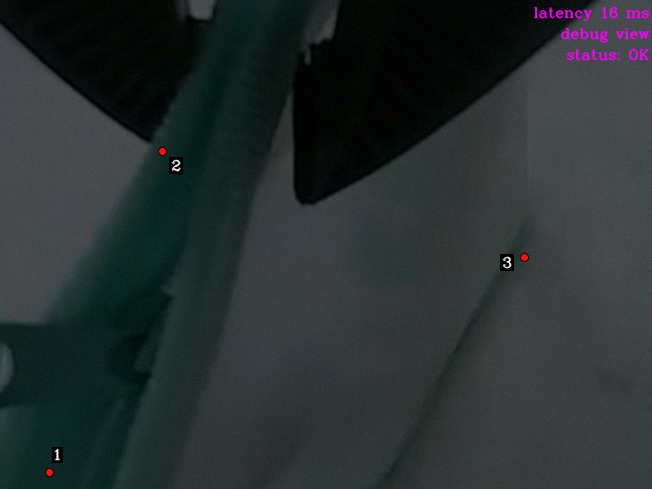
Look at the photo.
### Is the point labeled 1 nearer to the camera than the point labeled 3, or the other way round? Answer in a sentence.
It's the point labeled 1.

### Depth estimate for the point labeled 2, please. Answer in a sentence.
I'd say 118mm.

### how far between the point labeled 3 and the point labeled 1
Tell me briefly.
Straight line: 210mm.

